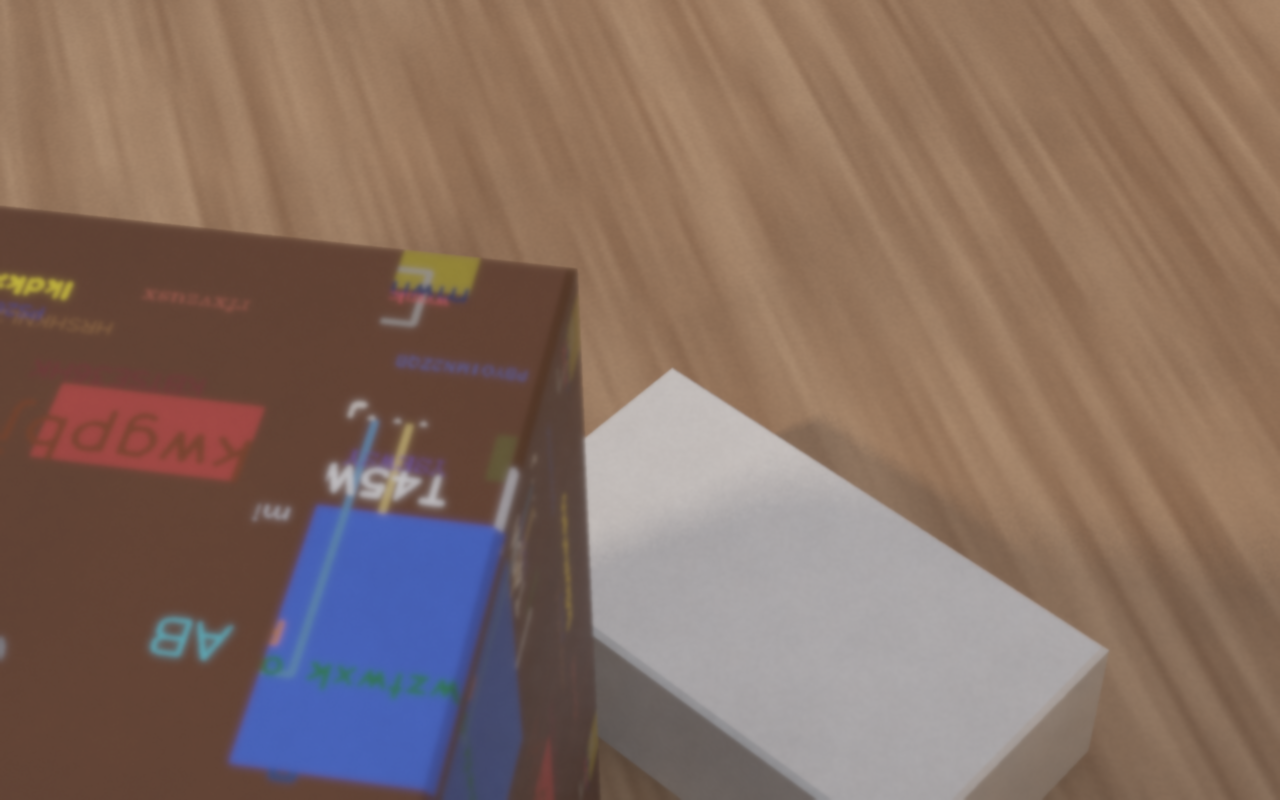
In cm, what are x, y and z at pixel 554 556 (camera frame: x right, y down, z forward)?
(-0.8, 1.5, 24.2)

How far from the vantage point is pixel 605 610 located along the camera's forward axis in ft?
1.083

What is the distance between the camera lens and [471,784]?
0.211 meters

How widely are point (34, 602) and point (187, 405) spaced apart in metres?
0.025

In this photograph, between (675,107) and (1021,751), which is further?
(675,107)

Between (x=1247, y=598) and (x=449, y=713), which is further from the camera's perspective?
(x=1247, y=598)

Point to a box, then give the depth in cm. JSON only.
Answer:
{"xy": [808, 628], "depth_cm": 32.8}

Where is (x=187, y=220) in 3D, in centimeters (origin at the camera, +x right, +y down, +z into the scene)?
(-7.8, -3.1, 42.1)

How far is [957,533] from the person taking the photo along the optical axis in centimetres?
37.1

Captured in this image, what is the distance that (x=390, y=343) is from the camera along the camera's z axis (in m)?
0.228

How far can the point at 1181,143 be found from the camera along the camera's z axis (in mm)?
431

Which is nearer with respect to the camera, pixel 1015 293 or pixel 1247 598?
pixel 1247 598

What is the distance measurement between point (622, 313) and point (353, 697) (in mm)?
208

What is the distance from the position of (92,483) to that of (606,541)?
0.130 metres

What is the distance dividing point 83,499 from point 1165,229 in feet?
0.809

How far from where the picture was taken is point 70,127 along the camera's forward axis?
43.8cm

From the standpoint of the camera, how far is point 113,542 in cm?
21.2

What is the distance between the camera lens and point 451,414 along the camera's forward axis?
222 millimetres
